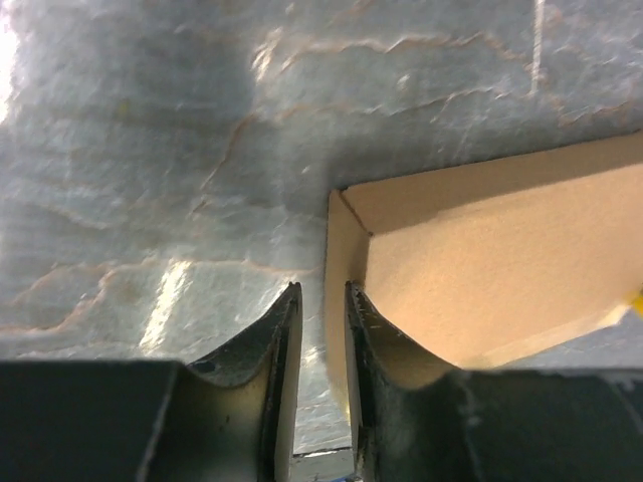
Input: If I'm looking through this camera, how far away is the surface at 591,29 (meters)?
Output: 0.145 metres
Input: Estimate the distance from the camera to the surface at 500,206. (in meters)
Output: 0.148 metres
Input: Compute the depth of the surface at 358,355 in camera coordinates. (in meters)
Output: 0.095 metres
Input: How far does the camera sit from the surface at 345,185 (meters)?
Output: 0.151 metres
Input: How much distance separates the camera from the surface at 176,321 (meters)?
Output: 0.165 metres
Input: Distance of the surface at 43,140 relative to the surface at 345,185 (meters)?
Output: 0.095 metres
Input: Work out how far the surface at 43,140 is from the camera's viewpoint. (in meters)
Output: 0.104 metres
